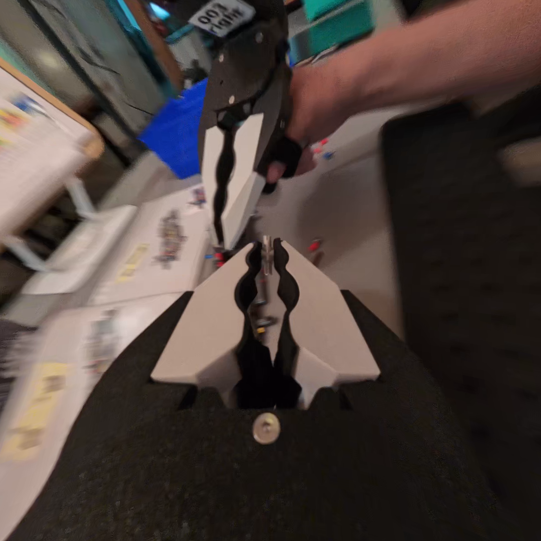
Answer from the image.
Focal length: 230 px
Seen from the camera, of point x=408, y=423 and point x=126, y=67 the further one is point x=126, y=67.
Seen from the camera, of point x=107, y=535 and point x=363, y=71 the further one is point x=363, y=71.
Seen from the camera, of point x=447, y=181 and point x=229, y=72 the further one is point x=447, y=181.
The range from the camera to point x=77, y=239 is 505 millimetres.
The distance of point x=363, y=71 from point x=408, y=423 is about 257 millimetres.
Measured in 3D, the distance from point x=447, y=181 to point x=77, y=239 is 663 millimetres.
